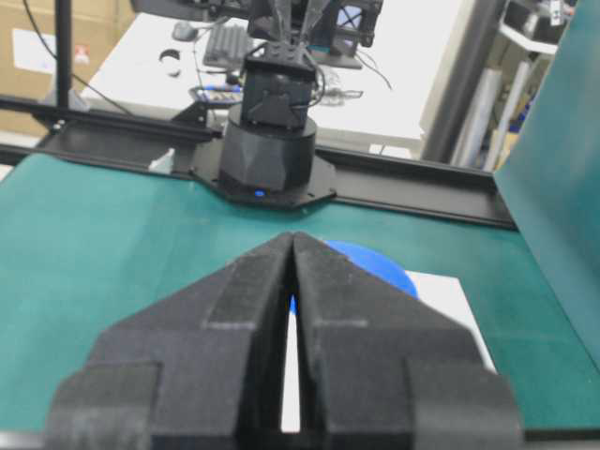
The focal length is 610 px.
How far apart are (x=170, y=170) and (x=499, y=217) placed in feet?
1.324

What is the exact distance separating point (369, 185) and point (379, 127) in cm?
25.7

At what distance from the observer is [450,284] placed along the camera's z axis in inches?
24.60

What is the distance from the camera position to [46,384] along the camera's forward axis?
16.80 inches

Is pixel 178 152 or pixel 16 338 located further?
pixel 178 152

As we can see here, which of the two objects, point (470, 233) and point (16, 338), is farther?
point (470, 233)

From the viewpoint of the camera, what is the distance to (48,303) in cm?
50.3

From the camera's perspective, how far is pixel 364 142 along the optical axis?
1024mm

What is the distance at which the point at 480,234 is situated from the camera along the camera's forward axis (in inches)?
28.26

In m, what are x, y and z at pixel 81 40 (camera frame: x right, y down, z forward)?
(-0.670, -0.601, 1.896)

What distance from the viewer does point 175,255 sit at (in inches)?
22.74

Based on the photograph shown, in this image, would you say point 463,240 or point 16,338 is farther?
point 463,240

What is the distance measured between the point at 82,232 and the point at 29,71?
5.174 ft

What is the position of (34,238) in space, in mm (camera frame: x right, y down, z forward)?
(-252, 5, 585)

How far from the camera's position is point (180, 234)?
60.7 cm

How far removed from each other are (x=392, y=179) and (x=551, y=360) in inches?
14.02

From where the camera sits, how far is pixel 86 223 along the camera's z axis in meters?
0.615

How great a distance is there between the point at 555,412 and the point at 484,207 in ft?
1.097

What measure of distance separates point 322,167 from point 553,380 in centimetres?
37.8

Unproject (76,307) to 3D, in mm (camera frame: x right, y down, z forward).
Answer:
(-181, 61, 501)

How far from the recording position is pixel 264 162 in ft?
2.185
